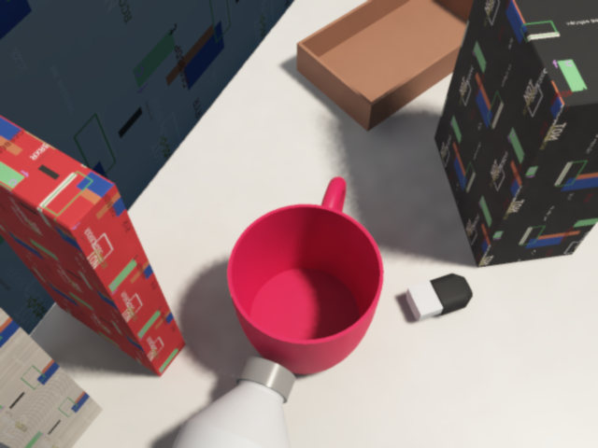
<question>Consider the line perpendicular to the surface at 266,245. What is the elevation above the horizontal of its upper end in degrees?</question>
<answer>3</answer>
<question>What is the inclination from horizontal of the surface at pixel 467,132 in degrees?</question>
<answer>90</answer>
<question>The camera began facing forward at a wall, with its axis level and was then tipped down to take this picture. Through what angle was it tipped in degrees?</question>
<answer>59</answer>
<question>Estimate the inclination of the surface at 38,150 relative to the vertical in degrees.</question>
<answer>90</answer>
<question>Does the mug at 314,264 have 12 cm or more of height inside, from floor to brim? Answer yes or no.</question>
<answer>No.</answer>
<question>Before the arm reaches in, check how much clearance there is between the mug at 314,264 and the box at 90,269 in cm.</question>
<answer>3</answer>
